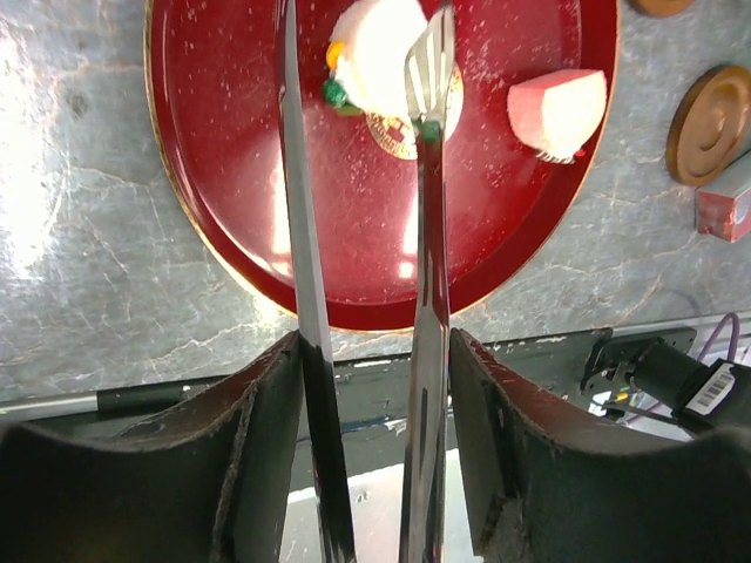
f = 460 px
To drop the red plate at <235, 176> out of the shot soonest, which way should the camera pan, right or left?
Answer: Right.
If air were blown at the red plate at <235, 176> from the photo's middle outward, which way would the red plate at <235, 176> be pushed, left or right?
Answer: Left.
